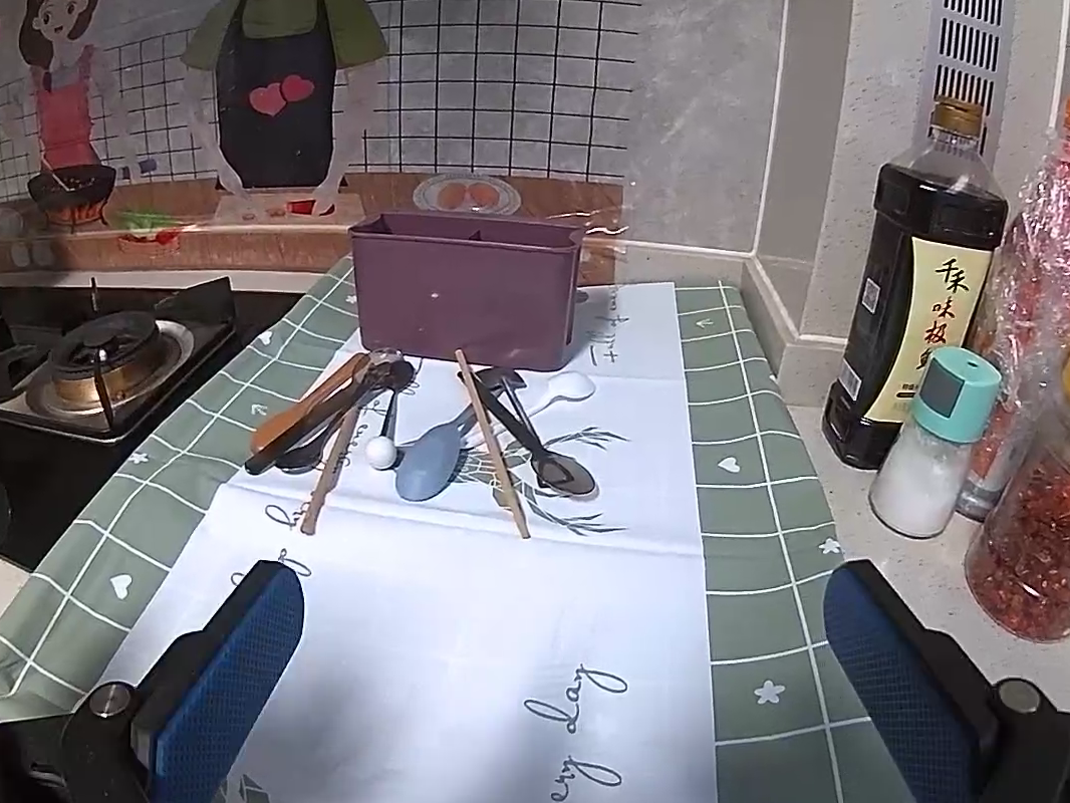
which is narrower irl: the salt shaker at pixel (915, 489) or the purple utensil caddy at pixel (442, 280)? the salt shaker
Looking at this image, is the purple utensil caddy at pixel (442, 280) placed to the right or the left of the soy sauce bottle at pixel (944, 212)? left
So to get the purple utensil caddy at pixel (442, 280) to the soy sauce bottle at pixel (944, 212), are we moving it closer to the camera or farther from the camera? closer
